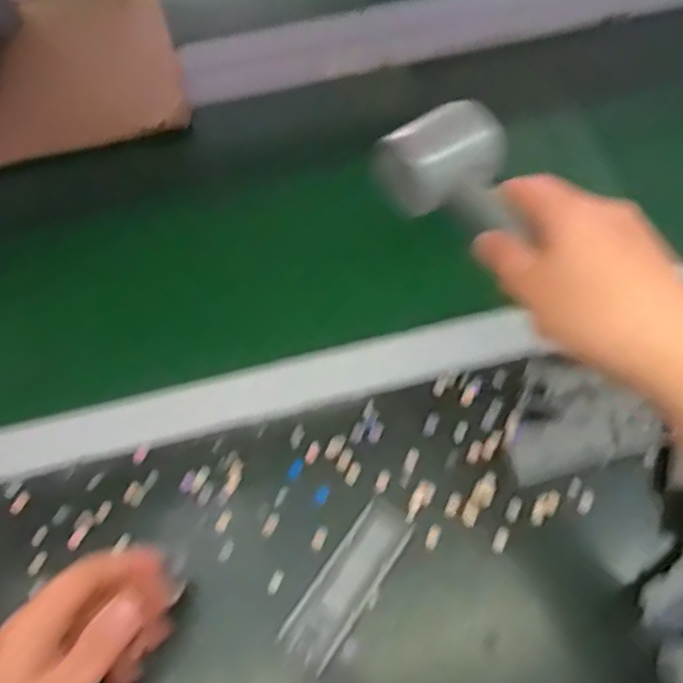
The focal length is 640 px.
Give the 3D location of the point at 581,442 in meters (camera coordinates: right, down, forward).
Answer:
(0.166, 0.071, 0.449)

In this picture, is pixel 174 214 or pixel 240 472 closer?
pixel 240 472

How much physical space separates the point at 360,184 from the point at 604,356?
10.72 inches

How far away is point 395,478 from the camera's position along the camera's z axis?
448 mm

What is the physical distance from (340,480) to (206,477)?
96 mm

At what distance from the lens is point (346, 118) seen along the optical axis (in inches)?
25.52

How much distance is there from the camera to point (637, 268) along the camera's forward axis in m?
0.30

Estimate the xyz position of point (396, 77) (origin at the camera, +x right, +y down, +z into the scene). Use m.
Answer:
(0.054, -0.266, 0.660)

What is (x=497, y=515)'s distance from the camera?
44.2cm

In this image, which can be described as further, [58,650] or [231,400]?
[231,400]

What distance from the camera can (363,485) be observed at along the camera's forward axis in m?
0.45

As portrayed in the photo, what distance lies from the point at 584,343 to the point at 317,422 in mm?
212

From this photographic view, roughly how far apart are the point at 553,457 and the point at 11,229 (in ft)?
1.73

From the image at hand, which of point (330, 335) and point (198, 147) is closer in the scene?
point (330, 335)

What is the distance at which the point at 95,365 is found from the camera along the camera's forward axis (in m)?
0.65

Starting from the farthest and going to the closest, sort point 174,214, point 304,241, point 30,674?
1. point 174,214
2. point 304,241
3. point 30,674

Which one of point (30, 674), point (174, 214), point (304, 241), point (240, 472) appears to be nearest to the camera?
point (30, 674)

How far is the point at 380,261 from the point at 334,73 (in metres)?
0.24

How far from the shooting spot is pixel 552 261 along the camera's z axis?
32.7cm

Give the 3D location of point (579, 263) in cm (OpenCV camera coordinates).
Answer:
(11.2, -3.6, 31.1)

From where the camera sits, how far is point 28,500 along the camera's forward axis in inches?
17.19

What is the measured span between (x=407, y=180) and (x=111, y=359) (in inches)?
15.16

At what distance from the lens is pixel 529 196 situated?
36.2 cm
